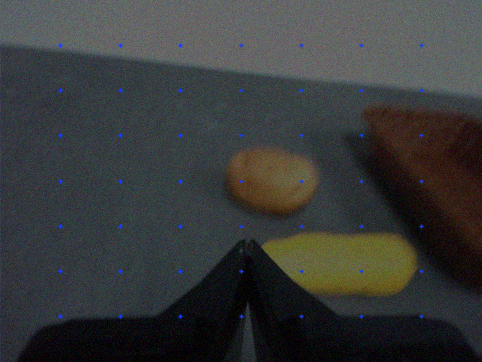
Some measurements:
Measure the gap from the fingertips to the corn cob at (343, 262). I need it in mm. 153
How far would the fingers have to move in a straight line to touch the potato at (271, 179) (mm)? 192
